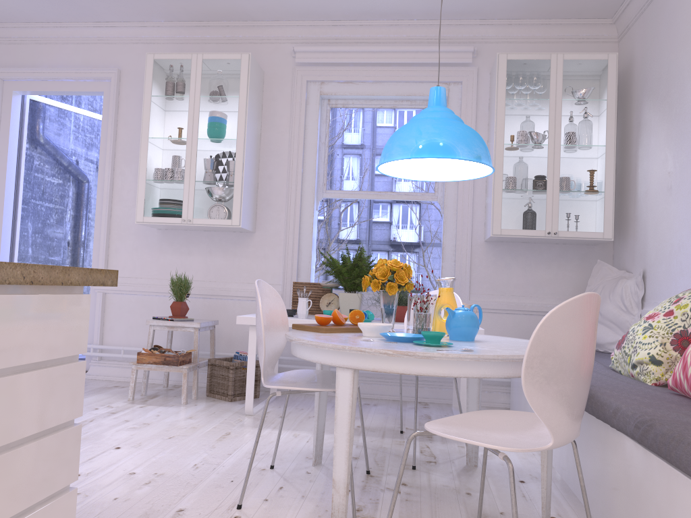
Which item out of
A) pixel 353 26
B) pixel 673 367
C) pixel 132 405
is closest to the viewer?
pixel 673 367

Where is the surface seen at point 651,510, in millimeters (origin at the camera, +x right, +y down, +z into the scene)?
(883, 725, 1726)

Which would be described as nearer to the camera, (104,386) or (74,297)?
(74,297)

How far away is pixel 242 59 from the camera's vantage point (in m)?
4.46

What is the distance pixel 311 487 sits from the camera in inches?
96.9

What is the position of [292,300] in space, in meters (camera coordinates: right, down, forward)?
(-0.39, 0.31, 4.40)

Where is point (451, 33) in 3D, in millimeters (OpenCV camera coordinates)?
(830, -1762, 4672)

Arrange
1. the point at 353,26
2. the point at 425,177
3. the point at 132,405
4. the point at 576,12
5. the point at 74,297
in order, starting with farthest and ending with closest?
the point at 353,26 > the point at 576,12 > the point at 132,405 > the point at 425,177 > the point at 74,297

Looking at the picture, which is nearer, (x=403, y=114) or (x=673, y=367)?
(x=673, y=367)

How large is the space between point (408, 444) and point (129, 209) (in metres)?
3.91

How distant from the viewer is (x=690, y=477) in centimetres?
152

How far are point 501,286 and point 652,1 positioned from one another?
2.15 m

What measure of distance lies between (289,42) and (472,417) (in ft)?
12.5

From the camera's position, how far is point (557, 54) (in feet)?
13.7

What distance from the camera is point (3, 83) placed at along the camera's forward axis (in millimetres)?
5161

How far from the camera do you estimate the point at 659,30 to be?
147 inches

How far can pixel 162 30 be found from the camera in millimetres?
4949

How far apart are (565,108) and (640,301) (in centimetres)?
141

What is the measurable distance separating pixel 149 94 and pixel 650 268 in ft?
12.2

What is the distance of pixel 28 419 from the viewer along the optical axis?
127 centimetres

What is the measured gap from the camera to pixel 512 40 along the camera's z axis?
462 centimetres

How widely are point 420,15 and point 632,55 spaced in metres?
1.55

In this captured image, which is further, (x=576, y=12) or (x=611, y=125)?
(x=576, y=12)
